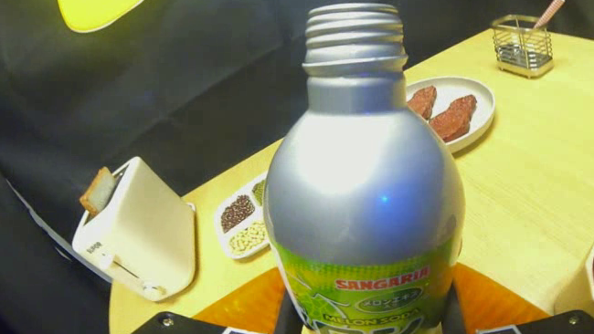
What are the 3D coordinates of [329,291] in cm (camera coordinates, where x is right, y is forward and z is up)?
(0.8, 8.5, -4.4)

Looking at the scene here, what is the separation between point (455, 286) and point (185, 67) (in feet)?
1.867

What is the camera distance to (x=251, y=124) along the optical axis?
603 millimetres

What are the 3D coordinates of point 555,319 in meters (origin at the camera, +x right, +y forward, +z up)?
(0.075, 0.055, -0.060)

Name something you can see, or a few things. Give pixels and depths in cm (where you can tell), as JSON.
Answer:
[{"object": "wire holder", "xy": [522, 45]}, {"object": "plate", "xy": [484, 97], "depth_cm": 36.1}, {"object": "toaster", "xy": [140, 233], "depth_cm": 30.7}, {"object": "orange coaster", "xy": [496, 300], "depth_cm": 8.7}, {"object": "bottle", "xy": [364, 196], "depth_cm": 7.2}]

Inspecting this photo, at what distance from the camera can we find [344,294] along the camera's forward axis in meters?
0.083

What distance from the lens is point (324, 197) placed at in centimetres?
7.5

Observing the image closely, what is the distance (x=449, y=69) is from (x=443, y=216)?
574 mm

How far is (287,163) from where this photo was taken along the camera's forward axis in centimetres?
8.5

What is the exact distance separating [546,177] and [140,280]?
48.6 centimetres

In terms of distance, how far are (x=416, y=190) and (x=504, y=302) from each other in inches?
2.84

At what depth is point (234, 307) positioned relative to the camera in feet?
0.353

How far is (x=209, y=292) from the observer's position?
0.336 metres

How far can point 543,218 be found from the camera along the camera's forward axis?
20.6 centimetres

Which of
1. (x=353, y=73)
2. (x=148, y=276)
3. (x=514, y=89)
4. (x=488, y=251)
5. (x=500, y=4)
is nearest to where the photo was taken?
(x=353, y=73)

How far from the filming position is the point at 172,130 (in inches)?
22.44

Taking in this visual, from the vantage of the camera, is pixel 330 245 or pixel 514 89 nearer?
pixel 330 245
